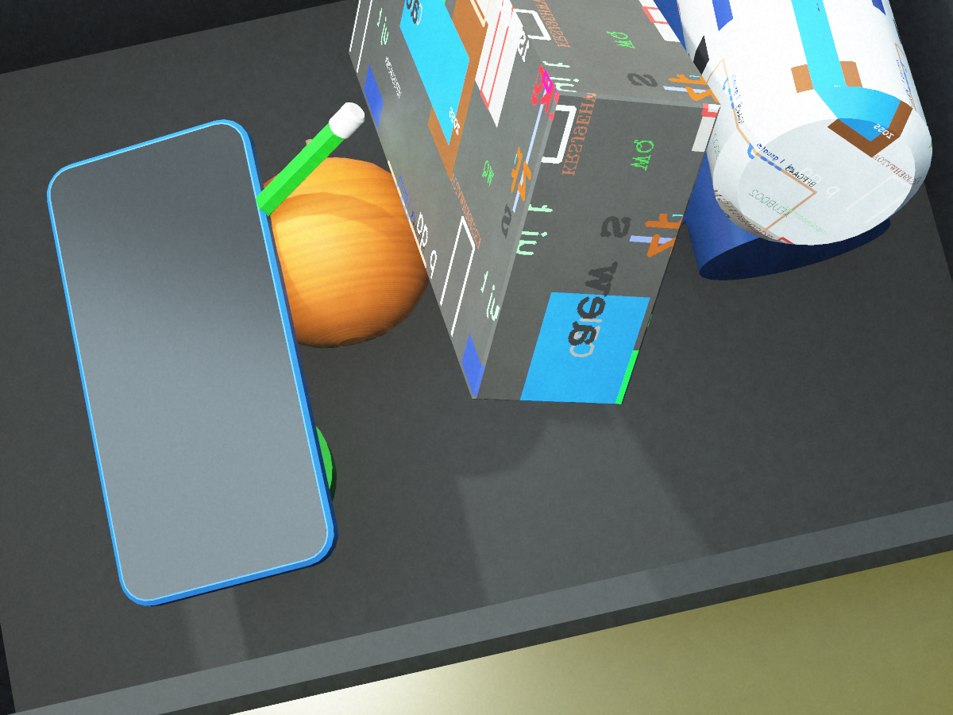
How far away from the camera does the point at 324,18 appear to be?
70.1 cm

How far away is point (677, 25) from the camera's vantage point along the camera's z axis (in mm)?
639

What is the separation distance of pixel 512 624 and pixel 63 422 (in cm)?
21.4

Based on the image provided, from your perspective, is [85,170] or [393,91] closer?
[393,91]

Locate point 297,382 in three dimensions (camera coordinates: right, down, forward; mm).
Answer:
(-58, 8, 603)

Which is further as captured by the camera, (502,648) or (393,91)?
(502,648)

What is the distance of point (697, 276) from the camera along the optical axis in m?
0.68

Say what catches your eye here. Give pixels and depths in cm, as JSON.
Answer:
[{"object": "box", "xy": [538, 176], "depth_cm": 44.3}]

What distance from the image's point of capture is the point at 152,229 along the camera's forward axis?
2.038 feet

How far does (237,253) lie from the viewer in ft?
2.01

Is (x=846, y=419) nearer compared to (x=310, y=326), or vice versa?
(x=310, y=326)

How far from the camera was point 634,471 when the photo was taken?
0.67m

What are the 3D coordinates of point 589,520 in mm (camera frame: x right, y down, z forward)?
(40, 58, 663)

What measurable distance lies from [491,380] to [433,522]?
194 millimetres

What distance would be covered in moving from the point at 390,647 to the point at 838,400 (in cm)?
21.5

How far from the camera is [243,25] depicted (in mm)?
701

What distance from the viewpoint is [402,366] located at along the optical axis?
0.68m

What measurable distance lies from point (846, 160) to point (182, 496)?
0.786 ft
